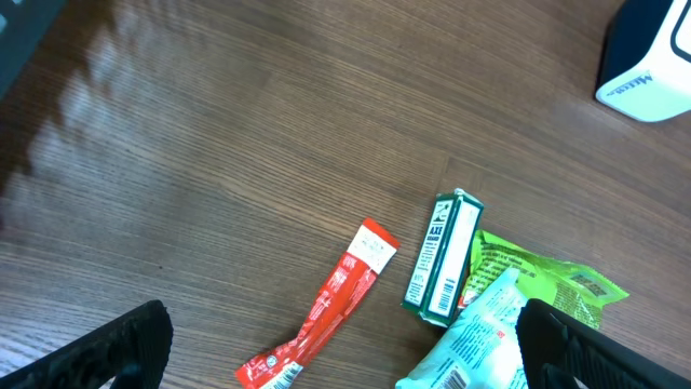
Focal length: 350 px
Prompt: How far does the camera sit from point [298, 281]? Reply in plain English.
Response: Around 10.1 inches.

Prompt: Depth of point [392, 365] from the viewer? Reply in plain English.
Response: The camera is 10.6 inches from point [392, 365].

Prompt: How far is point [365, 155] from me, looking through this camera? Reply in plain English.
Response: I'd say 11.1 inches.

